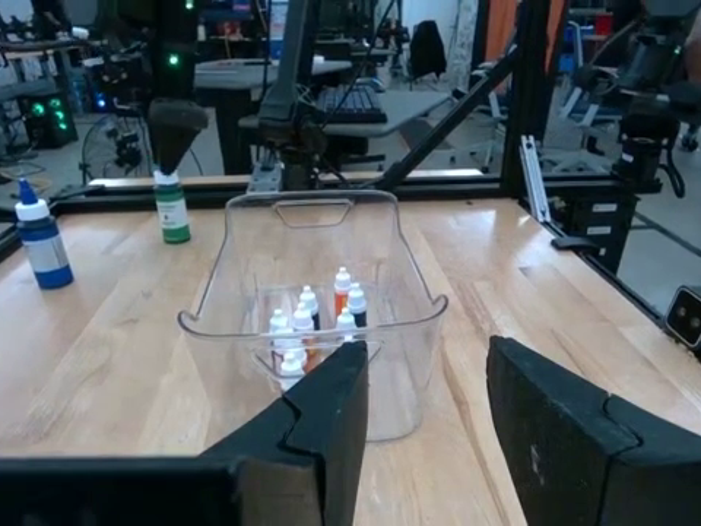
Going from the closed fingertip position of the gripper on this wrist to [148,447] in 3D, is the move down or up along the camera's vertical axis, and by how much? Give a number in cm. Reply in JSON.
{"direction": "down", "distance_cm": 10.8}

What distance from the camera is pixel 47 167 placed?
369.3 cm

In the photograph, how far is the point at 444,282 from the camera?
0.53 m

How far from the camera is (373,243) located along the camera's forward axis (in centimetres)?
51.0

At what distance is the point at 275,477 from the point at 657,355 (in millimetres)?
456

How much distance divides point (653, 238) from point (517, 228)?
2.23 m

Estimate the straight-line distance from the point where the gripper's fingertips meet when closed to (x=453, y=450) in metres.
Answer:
0.24

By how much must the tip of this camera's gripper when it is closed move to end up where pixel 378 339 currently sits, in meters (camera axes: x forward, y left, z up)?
(0.169, 0.000, -0.025)

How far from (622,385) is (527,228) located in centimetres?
32.6

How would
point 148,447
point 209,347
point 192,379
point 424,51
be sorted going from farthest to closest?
point 424,51 → point 192,379 → point 148,447 → point 209,347

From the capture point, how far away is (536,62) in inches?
26.96

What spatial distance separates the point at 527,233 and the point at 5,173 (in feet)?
13.79

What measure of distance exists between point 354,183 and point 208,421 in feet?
1.71

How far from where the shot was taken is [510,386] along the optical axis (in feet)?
0.29

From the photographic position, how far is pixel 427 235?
2.109ft

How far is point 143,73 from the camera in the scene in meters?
0.53

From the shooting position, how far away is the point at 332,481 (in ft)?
0.22

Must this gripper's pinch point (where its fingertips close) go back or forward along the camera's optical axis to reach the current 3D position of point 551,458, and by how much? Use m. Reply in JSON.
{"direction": "back", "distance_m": 0.037}

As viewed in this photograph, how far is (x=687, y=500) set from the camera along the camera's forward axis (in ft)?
0.14

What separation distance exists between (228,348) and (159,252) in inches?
15.04

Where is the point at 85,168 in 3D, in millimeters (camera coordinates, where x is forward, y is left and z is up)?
(3098, 1677, 597)

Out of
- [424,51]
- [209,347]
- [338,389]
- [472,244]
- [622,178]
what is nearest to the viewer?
[338,389]

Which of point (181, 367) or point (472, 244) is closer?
point (181, 367)

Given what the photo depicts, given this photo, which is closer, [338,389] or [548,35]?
[338,389]

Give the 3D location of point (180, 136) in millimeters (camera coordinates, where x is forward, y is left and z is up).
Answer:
(551, 193, 144)

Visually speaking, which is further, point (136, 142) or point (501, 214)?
point (136, 142)

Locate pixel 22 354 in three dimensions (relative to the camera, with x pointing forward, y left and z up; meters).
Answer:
(0.434, 0.290, -0.081)
